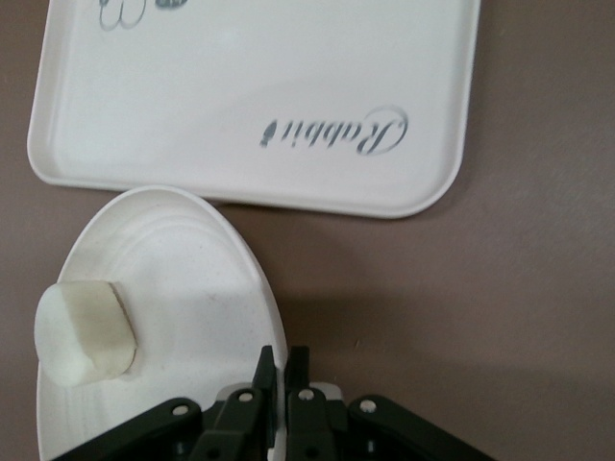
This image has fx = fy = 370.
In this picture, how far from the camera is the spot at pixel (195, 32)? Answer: It's roughly 25.4 cm from the lens.
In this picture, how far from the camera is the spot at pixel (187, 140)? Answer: It's roughly 24.9 cm from the lens.
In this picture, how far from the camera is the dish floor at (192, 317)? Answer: It's roughly 21.1 cm from the lens.
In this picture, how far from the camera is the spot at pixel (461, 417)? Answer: It's roughly 18.6 cm from the lens.
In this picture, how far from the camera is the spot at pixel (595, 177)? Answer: It's roughly 17.8 cm from the lens.
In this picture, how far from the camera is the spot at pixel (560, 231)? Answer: It's roughly 18.0 cm from the lens.
